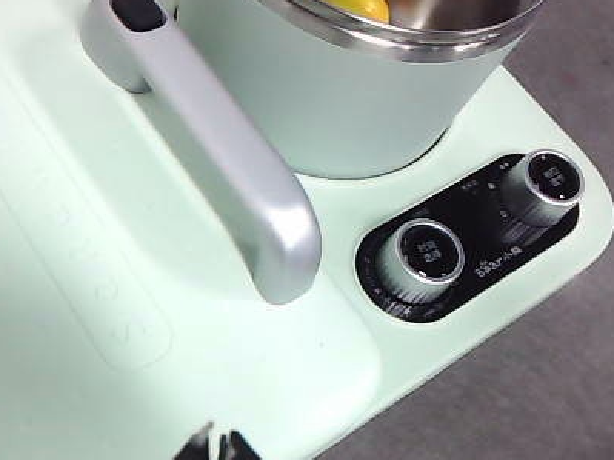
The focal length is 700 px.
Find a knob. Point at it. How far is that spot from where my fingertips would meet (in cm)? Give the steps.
Where the fingertips would meet: at (221, 456), depth: about 12.3 cm
Knob: at (422, 260), depth: about 30.5 cm
Ahead = object depth - fingertip depth = 30.5 - 12.3 = 18.2 cm
Right of the fingertips: about 8.9 cm
Down from the fingertips: about -4.2 cm
Straight-line distance = sqrt(ahead^2 + right^2 + down^2) = sqrt(18.2^2 + 8.9^2 + (-4.2)^2) = 20.7 cm
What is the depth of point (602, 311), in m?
0.40
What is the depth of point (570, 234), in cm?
34.5
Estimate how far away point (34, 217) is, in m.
0.26
